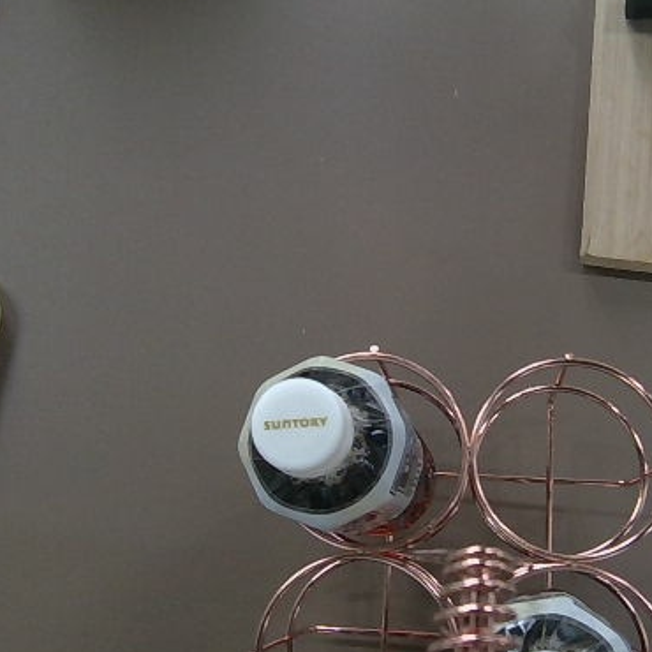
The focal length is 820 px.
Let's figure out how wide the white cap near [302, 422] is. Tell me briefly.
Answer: Approximately 3.8cm.
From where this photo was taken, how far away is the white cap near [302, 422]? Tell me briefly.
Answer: Somewhere near 29.7cm.
